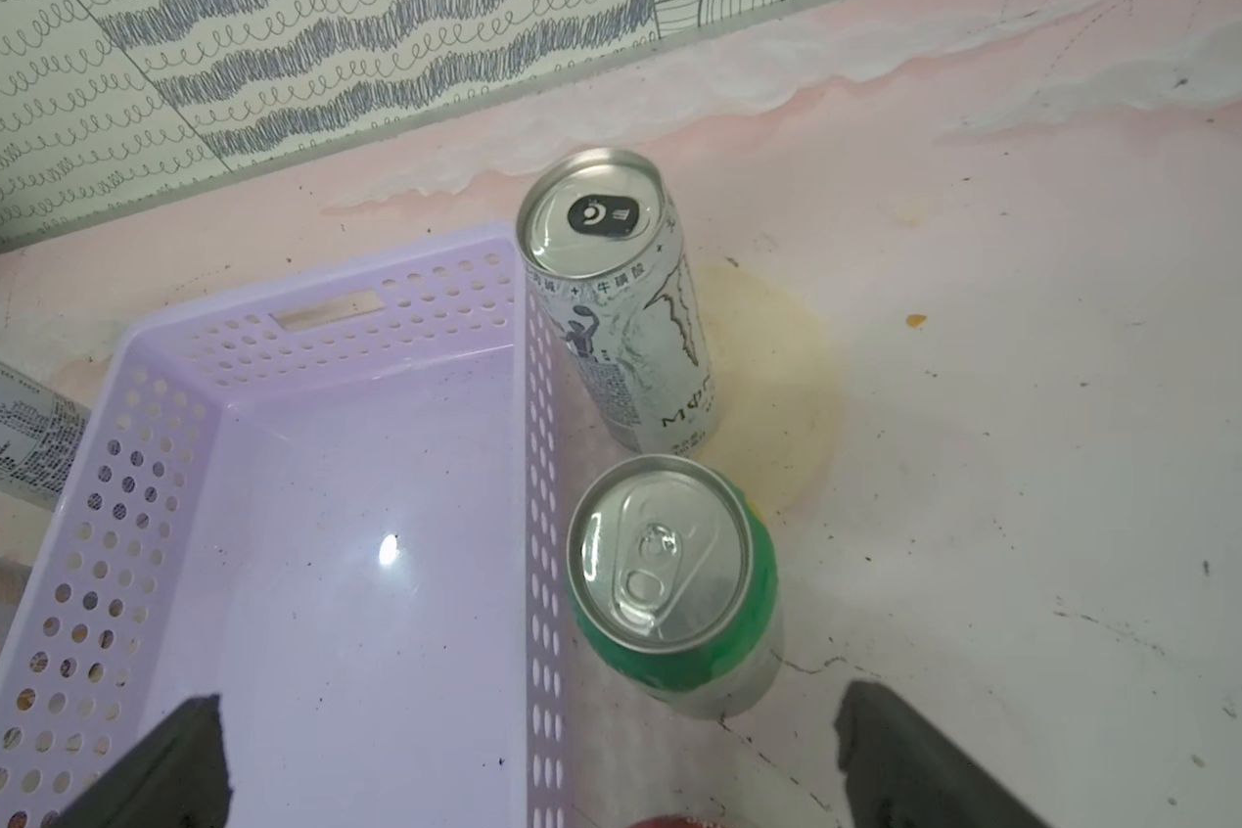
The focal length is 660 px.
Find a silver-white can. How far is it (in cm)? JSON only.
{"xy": [598, 222], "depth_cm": 22.4}
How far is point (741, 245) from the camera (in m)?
0.376
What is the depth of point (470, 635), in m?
0.315
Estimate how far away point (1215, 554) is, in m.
0.239
